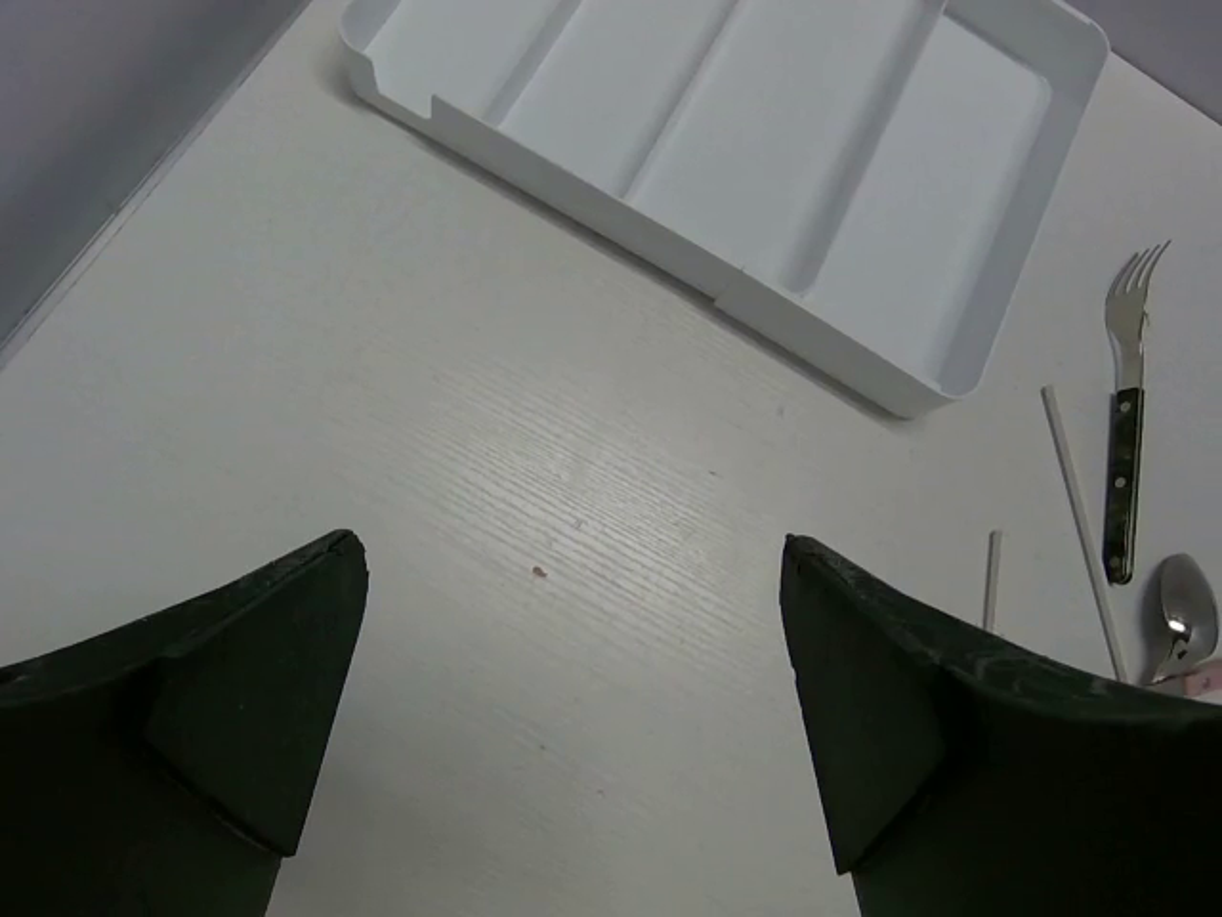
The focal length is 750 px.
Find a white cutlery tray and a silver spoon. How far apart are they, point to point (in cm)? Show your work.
White cutlery tray: at (837, 167), depth ≈ 43.0 cm
Silver spoon: at (1186, 597), depth ≈ 41.8 cm
Offset across the image ≈ 31.3 cm
Depth offset = 43.0 - 41.8 = 1.2 cm
Distance = sqrt(offset across the image^2 + depth offset^2) = sqrt(31.3^2 + 1.2^2) = 31.3 cm
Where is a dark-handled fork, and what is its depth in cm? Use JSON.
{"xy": [1131, 287], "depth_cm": 46.0}
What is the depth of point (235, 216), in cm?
36.0
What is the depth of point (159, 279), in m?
0.35
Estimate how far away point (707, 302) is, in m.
0.40
